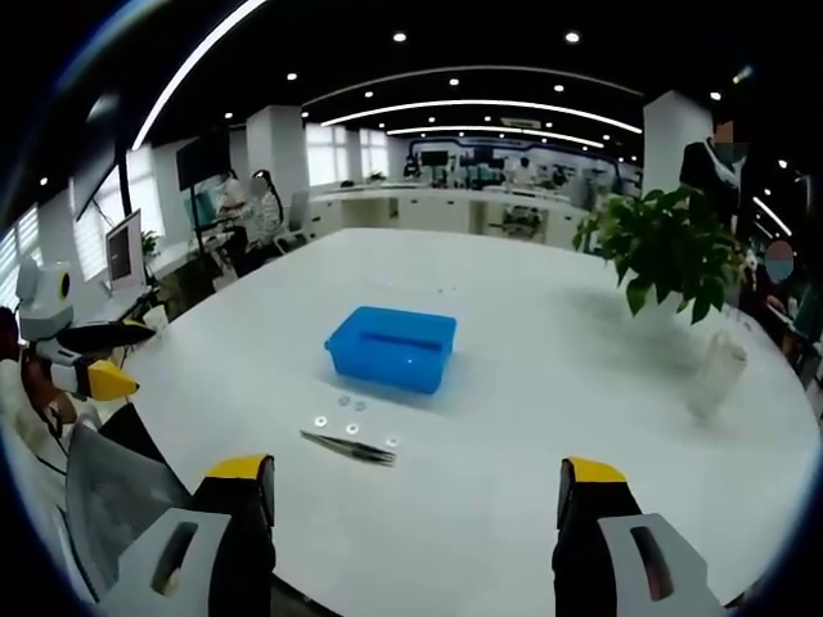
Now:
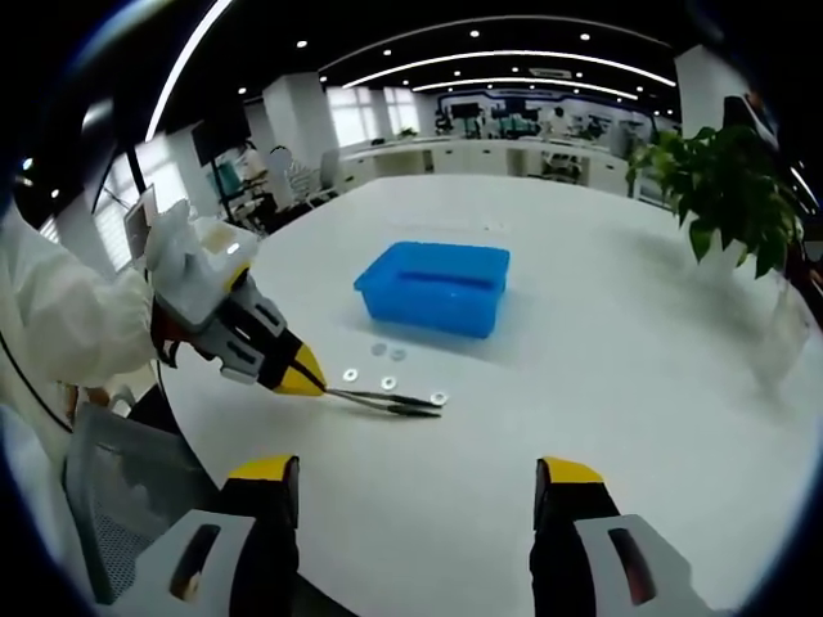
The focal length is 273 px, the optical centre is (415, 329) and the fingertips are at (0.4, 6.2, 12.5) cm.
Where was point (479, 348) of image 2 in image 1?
[428, 403]
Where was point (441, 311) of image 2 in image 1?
[397, 371]
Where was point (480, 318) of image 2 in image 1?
[429, 377]
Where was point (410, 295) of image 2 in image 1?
[372, 355]
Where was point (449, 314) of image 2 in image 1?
[403, 373]
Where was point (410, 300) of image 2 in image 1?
[371, 360]
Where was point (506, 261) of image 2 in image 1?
[453, 328]
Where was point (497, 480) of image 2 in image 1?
[447, 513]
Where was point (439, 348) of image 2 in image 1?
[394, 402]
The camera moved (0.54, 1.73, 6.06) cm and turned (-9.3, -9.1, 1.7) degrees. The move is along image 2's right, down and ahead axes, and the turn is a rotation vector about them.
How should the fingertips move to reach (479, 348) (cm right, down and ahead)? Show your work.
Same point in image 1: (428, 403)
Lens distortion: small
Without the rotation = (428, 403) rotated by (9.3, 9.1, -1.7) degrees = (473, 357)
Parallax in y = 357 − 348 = 9 px, too small to triangulate
Depth ≈ 28.0 cm
Right of the camera ≈ 6.7 cm
Down from the camera ≈ 2.1 cm
From the fingertips = (right, down, depth) − fingertips = (6.7, 2.1, 28.0) − (0.4, 6.2, 12.5) = (6.3, -4.1, 15.5) cm
Would the fingertips close on that exact spot? no
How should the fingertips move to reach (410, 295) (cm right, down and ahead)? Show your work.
Same point in image 1: (372, 355)
Lens distortion: too large to triangulate
Depth ≈ 29.2 cm
Right of the camera = (x − centre x) × depth / focal length = (410 − 415) × 29.2 / 273 = -0.5 cm
Down from the camera = (y − centre y) × depth / focal length = (295 − 329) × 29.2 / 273 = -3.6 cm
From the fingertips = (right, down, depth) − fingertips = (-0.5, -3.6, 29.2) − (0.4, 6.2, 12.5) = (-0.9, -9.8, 16.7) cm
Would the fingertips close on that exact spot? no
